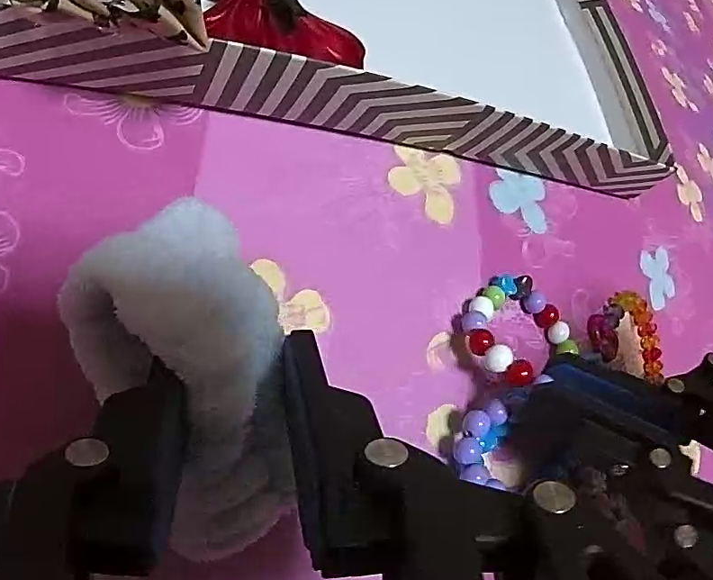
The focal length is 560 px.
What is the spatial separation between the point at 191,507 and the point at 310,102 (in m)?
0.134

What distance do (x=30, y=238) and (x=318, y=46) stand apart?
122 mm

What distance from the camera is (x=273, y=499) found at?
12.0cm

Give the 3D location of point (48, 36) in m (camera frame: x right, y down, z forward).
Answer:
(-0.089, -0.073, 0.131)

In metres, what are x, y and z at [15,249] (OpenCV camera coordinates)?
(-0.099, -0.010, 0.139)

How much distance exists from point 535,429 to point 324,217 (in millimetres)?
104

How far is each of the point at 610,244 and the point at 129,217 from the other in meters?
0.234

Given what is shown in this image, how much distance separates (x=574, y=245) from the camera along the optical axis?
255mm

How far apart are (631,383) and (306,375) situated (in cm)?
12.5

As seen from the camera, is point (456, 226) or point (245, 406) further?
point (456, 226)

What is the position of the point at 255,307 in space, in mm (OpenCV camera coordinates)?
(-21, 4, 115)

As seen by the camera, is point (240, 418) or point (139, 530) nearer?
point (139, 530)

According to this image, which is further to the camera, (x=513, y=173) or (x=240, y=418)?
(x=513, y=173)

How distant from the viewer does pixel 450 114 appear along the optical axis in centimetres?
19.7

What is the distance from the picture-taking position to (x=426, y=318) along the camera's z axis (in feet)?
0.660

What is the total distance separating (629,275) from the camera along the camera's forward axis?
10.71 inches

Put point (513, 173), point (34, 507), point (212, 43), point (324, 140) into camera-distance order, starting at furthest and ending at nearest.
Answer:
point (513, 173), point (324, 140), point (212, 43), point (34, 507)

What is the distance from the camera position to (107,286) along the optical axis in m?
0.101

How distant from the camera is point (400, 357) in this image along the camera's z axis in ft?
0.627

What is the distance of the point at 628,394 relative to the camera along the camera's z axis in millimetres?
167

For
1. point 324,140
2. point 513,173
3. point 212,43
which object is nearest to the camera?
point 212,43

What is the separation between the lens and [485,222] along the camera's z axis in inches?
9.06

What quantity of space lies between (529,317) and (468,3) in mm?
177
